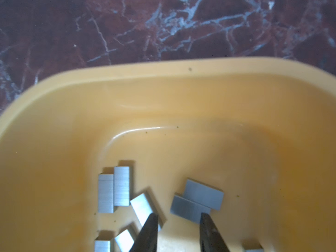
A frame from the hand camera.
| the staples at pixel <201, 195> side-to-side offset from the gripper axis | 19 mm to the right |
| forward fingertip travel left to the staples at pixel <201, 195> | 18 mm |
